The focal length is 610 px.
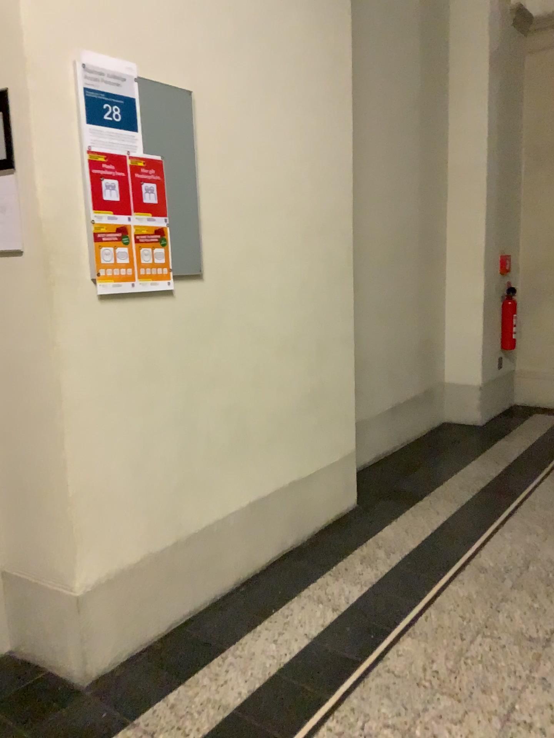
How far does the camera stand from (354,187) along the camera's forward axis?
3.48m

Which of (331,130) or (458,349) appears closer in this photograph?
(331,130)

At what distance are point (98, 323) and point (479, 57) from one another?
365cm

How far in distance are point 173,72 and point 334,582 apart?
6.39 ft

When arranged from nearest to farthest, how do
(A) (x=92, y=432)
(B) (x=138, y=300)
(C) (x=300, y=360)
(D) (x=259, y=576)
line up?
(A) (x=92, y=432), (B) (x=138, y=300), (D) (x=259, y=576), (C) (x=300, y=360)

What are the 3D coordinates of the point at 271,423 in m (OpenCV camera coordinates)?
(-0.02, 0.27, 2.59)

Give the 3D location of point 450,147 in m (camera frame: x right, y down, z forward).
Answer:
(1.23, -1.51, 4.30)

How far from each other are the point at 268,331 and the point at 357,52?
6.22ft

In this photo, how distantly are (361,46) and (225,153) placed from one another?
1.70 metres

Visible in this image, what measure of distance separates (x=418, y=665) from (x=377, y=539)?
887 mm

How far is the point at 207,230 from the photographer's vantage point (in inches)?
86.1

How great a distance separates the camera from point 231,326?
2332 mm

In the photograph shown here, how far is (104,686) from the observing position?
73.4 inches

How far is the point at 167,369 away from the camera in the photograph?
2.08 meters

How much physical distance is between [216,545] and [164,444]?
0.52 meters

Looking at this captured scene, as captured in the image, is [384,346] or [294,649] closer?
[294,649]

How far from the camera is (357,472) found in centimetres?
369

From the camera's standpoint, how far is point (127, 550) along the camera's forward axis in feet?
6.56

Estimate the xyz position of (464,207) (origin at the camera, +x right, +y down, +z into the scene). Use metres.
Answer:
(1.36, -1.11, 4.39)

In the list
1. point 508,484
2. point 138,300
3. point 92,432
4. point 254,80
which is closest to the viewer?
point 92,432

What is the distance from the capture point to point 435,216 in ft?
14.4

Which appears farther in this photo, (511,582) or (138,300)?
(511,582)

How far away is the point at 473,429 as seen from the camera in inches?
181
